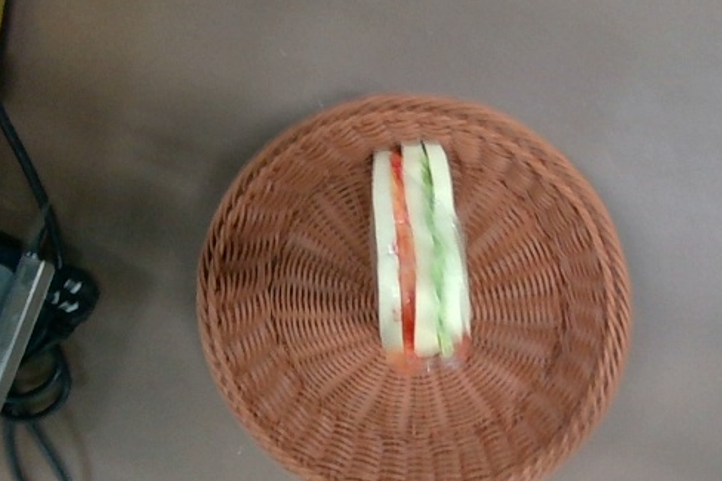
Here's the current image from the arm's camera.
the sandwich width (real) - 2.0 inches
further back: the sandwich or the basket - The basket
